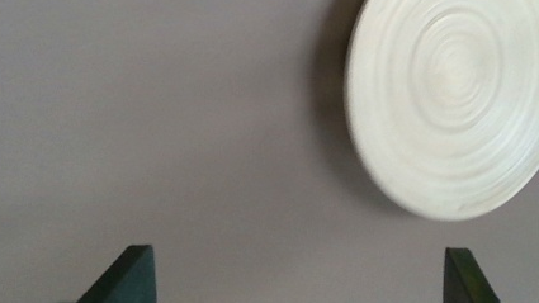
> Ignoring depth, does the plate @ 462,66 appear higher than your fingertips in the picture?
yes
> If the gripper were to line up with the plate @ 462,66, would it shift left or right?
right
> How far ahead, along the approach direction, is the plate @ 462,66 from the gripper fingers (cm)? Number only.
35.4
